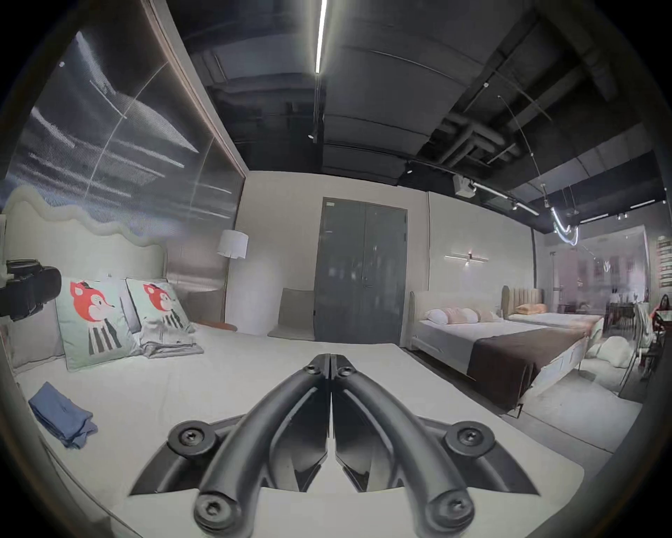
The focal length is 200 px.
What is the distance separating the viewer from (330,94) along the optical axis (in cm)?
150.3

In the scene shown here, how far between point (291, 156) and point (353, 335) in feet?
10.516

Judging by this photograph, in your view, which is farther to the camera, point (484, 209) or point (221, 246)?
point (484, 209)

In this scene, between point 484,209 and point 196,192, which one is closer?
point 196,192

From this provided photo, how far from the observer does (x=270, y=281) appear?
2.886 metres

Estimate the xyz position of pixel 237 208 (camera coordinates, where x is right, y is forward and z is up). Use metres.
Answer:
(-1.620, 2.922, 1.006)

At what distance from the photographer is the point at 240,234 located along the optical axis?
216.0 centimetres

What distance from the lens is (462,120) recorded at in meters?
2.093

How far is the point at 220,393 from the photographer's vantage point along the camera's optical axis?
518 millimetres

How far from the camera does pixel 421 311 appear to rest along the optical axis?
283.0cm

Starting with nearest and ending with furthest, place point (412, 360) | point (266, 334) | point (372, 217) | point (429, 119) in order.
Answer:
point (412, 360) → point (429, 119) → point (266, 334) → point (372, 217)

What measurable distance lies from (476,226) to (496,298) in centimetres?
156.1

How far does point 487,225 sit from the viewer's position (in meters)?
3.381

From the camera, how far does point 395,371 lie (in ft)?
2.928

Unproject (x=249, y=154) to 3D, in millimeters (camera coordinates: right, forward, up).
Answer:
(-1591, 3053, 2127)

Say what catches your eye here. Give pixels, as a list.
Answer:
- blue cloth (61, 415)

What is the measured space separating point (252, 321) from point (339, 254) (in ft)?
5.517

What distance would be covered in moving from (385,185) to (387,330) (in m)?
2.451
